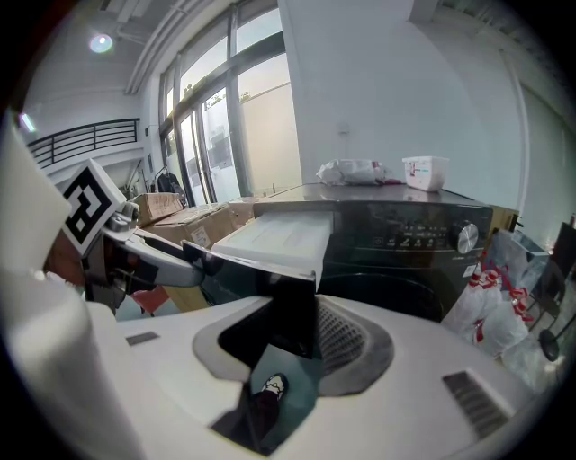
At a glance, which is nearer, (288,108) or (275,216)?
(275,216)

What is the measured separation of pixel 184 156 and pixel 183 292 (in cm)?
264.0

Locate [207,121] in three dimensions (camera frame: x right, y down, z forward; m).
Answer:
(-1.331, -1.651, 1.570)

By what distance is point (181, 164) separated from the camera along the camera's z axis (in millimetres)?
2037

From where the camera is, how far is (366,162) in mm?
439

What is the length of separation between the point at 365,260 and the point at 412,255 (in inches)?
3.81

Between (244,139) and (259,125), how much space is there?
0.932 feet

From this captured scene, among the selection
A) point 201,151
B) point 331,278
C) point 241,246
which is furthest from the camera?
point 201,151

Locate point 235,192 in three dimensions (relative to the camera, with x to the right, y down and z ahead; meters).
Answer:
(-0.841, -0.511, 1.847)

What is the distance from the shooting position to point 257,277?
10.9cm

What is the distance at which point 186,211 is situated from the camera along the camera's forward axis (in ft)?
2.17

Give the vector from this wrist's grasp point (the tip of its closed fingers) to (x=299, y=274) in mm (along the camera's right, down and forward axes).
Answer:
(12, -18, -9)

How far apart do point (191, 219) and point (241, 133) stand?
1.59 m

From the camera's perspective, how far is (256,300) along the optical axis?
0.298ft

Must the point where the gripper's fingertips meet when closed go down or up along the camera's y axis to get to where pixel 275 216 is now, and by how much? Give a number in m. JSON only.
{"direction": "up", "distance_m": 0.078}

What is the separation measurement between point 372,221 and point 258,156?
1.67 metres

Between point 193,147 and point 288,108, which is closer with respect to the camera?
point 288,108

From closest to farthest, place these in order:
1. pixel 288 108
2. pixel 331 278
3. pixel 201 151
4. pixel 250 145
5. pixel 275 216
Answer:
pixel 331 278 < pixel 275 216 < pixel 288 108 < pixel 250 145 < pixel 201 151

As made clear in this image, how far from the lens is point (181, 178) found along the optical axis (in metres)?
2.16

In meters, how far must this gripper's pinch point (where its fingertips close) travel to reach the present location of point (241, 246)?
0.10

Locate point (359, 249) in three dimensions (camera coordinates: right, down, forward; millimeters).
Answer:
(132, 43, 253)

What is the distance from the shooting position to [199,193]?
84.17 inches

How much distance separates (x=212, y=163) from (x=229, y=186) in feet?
1.66

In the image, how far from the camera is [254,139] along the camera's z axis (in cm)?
147.0

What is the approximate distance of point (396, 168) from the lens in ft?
2.70

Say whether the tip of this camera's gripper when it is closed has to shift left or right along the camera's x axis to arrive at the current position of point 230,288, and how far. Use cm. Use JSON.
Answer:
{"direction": "left", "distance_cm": 5.8}

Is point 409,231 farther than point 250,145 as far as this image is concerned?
No
